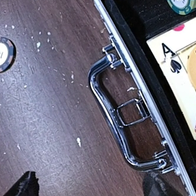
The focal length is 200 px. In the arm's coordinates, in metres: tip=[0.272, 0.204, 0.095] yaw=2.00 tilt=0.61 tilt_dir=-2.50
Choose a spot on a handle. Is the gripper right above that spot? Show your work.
Handle: at (95, 88)
Spot straight below the gripper: (104, 149)
Gap right in the picture ≈ -0.005 m
Gap up in the picture ≈ 0.056 m
Picture right, in the arm's axes = (cos(yaw), sin(yaw)) = (cos(2.00), sin(2.00)) = (-0.416, 0.909)
Picture up, in the arm's axes = (-sin(yaw), cos(yaw)) = (-0.909, -0.416)
Move = gap right × picture right + gap up × picture up = -0.005 × (-0.416, 0.909) + 0.056 × (-0.909, -0.416) = (-0.049, -0.028) m
New position = tip + move = (0.272, 0.204) + (-0.049, -0.028) = (0.223, 0.176) m
Distance to move = √((-0.049)² + (-0.028)²) = 0.056 m
Lined up (within 0.02 m)? 0.056 ≥ 0.02, so no
